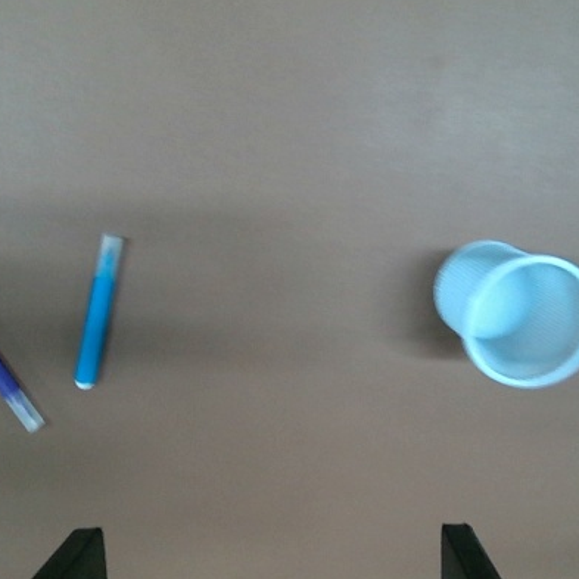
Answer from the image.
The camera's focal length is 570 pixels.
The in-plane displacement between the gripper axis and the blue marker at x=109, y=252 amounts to 147 millimetres to the left and 85 millimetres up.
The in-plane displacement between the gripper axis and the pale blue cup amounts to 186 millimetres to the right and 38 millimetres up.
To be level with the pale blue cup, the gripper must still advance 300 millimetres.
